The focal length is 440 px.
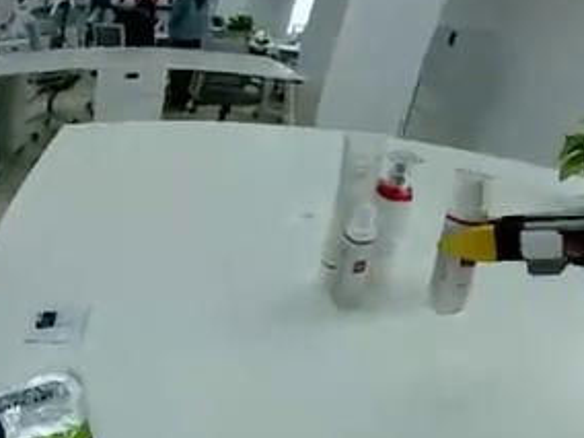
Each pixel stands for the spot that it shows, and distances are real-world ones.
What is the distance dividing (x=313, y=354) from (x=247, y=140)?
70.0cm

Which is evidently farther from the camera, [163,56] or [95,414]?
[163,56]

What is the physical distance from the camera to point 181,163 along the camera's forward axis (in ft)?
2.643

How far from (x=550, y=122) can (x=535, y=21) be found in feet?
2.784

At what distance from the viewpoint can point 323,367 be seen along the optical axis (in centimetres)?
37.4

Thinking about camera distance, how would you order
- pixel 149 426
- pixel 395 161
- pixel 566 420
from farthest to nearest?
pixel 395 161
pixel 566 420
pixel 149 426

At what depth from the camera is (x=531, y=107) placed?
106.74 inches

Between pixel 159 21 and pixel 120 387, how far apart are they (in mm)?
4488

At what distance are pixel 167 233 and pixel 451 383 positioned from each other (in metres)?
0.391

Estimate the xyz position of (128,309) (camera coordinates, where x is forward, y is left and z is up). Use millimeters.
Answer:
(411, 169, -81)

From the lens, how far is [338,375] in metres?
0.367

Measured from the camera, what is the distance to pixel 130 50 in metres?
2.824

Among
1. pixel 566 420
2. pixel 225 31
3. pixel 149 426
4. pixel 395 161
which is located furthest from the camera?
pixel 225 31

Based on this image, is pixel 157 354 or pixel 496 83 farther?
pixel 496 83

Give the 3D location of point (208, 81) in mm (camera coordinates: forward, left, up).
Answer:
(3395, 725, 1115)

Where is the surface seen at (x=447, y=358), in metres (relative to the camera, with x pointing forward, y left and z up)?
(0.402, -0.154, -0.141)

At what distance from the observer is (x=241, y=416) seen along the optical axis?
31.2 centimetres

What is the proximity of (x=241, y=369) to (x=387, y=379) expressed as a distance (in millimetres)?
133

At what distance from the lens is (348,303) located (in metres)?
0.466

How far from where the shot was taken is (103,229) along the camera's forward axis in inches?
21.55

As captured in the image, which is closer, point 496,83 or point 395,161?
point 395,161

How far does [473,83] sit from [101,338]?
11.471 ft

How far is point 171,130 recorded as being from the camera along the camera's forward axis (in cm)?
100.1
